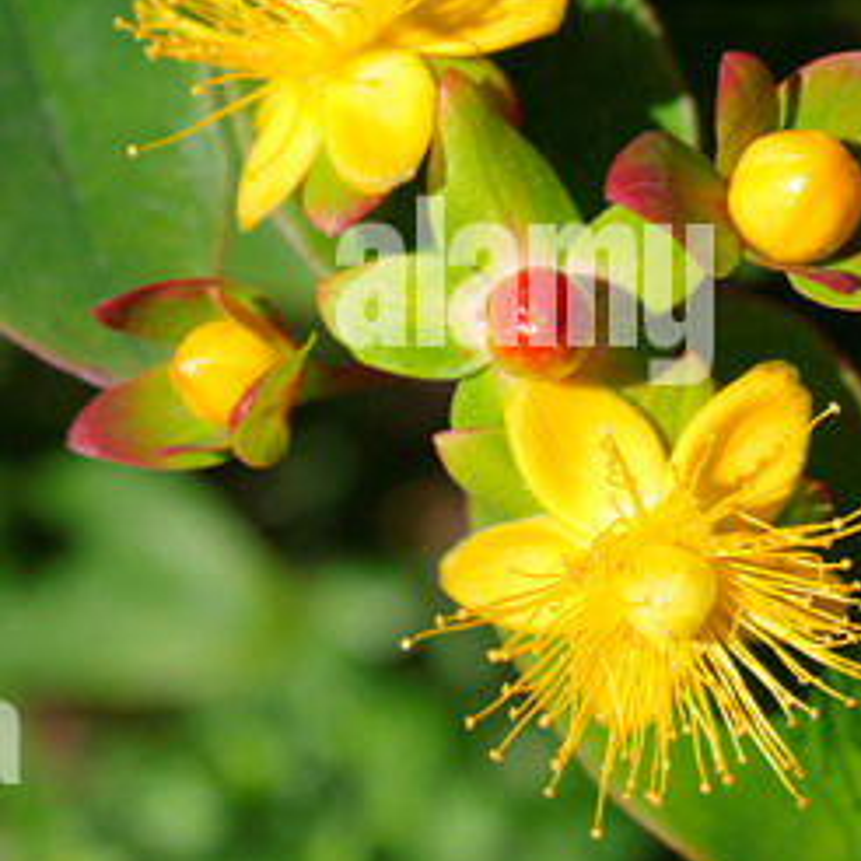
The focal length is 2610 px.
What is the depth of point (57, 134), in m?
0.16
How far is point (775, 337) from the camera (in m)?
0.16
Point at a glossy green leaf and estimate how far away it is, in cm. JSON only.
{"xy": [593, 71], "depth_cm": 16.0}
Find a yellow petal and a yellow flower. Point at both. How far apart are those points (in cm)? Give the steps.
Yellow petal: pixel (481, 19), depth ≈ 15.3 cm
Yellow flower: pixel (663, 582), depth ≈ 14.9 cm
Difference across the image ≈ 3.4 cm
Depth difference = 15.3 − 14.9 = 0.4 cm
Straight-line distance = √(difference across the image² + depth difference²) = √(3.4² + 0.4²) = 3.4 cm
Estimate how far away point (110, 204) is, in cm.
16.0
